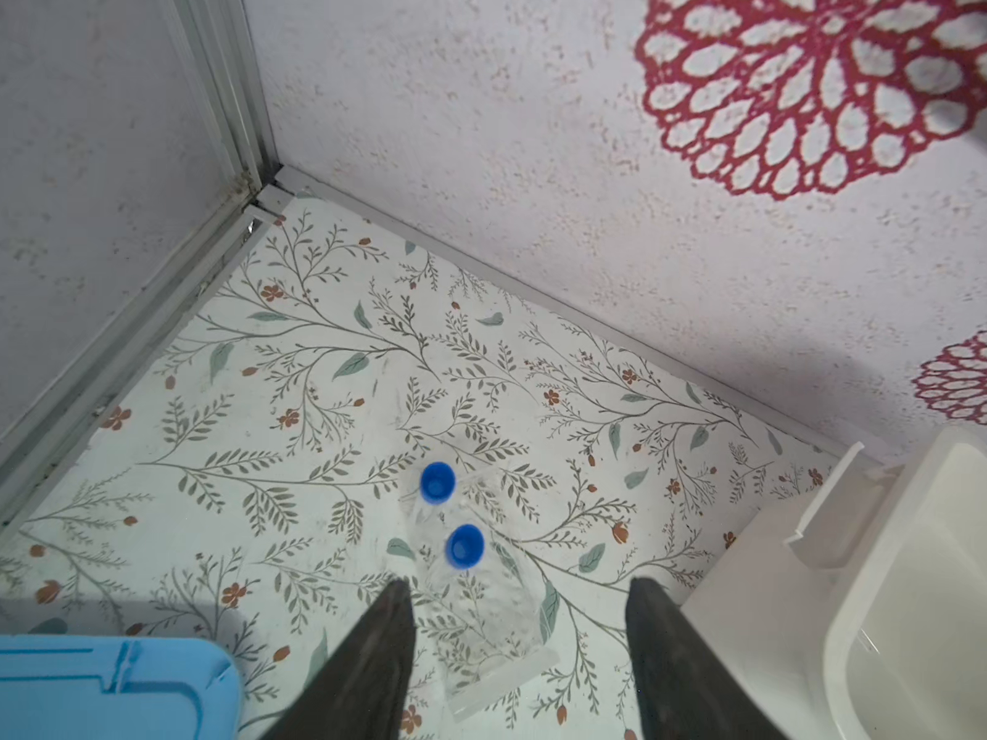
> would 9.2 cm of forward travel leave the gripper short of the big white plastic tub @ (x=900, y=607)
yes
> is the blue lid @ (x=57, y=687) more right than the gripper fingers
no
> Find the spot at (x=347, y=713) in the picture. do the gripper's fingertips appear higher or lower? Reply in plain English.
The gripper's fingertips are higher in the picture.
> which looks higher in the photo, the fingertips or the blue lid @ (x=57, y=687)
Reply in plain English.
In the photo, the fingertips appear higher than the blue lid @ (x=57, y=687).
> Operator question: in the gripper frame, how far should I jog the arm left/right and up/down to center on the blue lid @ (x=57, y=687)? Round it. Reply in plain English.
In the gripper's own frame, pointing the fingers straight at the blue lid @ (x=57, y=687) calls for a shift of 26 cm to the left and 16 cm down.
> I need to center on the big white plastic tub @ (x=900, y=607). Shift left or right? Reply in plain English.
The big white plastic tub @ (x=900, y=607) lies to the gripper's right.
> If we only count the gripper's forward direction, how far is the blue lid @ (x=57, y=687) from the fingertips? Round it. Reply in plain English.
Counting only the direction the gripper points, the blue lid @ (x=57, y=687) is ahead of the jaw tips by 7 cm.
